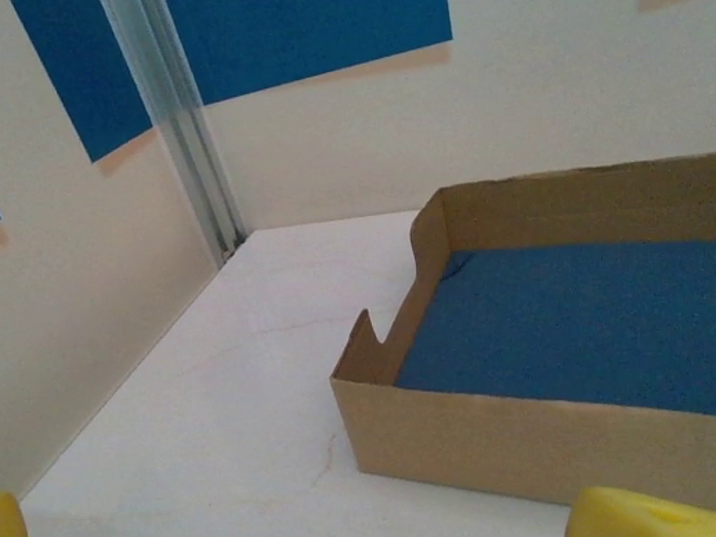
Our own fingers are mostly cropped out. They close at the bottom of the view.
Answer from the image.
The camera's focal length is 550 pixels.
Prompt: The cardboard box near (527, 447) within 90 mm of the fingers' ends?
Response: Nope.

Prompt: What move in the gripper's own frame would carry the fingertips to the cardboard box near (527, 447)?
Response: Right by 89 mm, down by 61 mm, forward by 93 mm.

